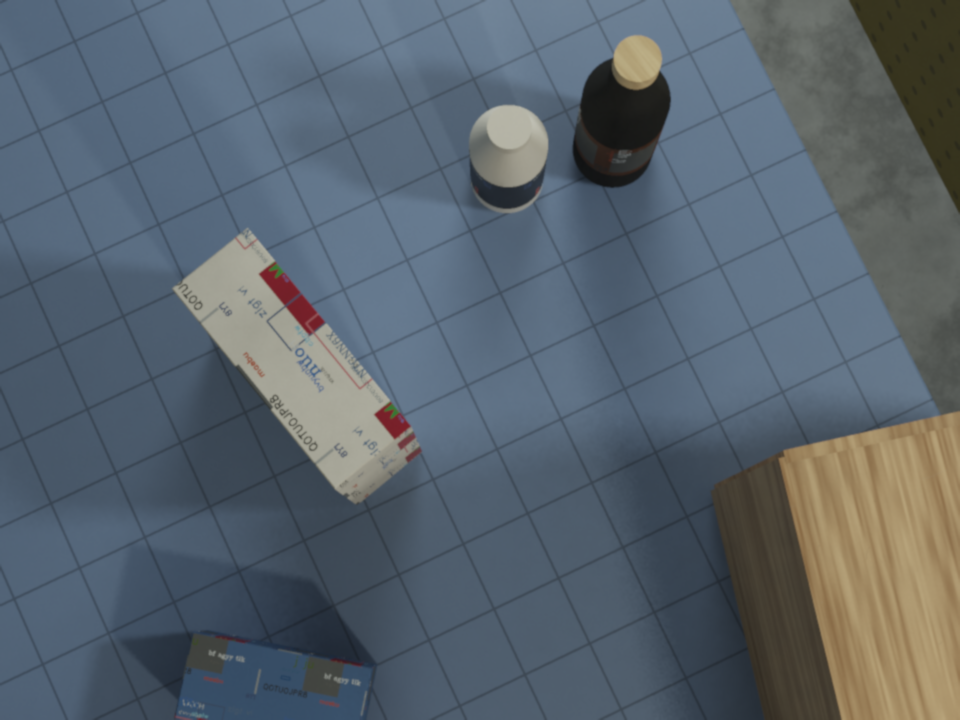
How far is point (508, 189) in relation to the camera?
1288 mm

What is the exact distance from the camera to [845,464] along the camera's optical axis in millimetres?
1027

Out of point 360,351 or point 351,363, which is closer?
point 351,363

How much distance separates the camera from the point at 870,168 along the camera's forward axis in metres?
2.087

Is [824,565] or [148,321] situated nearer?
[824,565]

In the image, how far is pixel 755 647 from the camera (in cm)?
128.5

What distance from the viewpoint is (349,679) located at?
1255 mm

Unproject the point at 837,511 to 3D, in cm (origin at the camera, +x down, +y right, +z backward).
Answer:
(8.5, 20.0, -102.4)

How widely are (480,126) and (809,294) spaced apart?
0.286 meters

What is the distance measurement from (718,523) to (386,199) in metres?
0.343

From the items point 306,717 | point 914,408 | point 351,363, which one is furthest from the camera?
point 914,408

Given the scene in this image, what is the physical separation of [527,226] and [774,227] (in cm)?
18.4

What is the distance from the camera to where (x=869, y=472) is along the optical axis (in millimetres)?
1027

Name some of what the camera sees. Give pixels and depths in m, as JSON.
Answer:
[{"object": "bottle", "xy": [507, 158], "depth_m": 1.245}]

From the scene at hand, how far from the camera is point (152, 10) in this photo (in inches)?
54.65

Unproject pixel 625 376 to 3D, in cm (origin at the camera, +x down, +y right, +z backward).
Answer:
(1.2, 10.7, -135.1)

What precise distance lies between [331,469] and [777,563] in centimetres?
28.0

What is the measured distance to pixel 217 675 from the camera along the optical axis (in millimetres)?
1255
